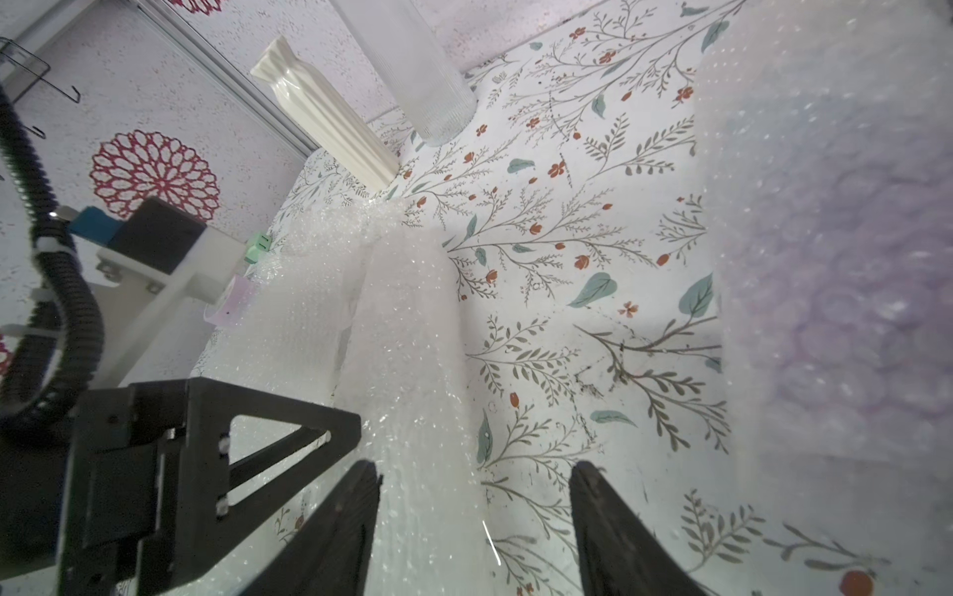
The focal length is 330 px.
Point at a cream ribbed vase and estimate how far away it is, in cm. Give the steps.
Position in the image: (312, 102)
Edge pixels: (309, 134), (344, 100)
Size in the image = √((344 - 309)² + (134 - 100)²) = 49 px
Actual size ≈ 5.7 cm
Depth = focal length × actual size / size in the image = 330 × 5.7 / 49 = 38.4 cm
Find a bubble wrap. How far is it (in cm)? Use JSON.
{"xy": [825, 81], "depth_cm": 13.4}
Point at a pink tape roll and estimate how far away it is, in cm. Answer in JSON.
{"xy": [223, 313], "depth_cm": 53.7}
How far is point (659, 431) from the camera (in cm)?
17.7
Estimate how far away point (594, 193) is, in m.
0.270
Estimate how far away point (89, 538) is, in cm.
10.7
